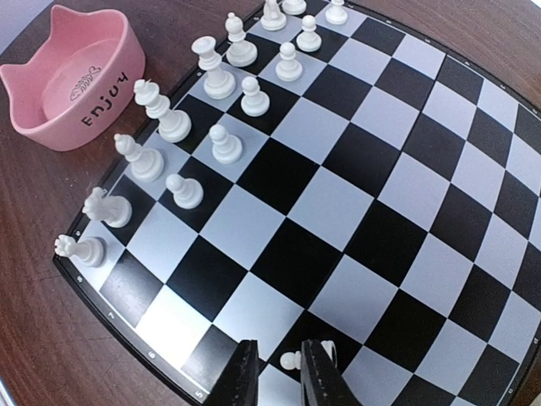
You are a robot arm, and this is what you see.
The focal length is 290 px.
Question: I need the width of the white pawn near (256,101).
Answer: 13 millimeters

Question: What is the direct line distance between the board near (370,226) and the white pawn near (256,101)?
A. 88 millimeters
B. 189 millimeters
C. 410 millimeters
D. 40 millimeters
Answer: A

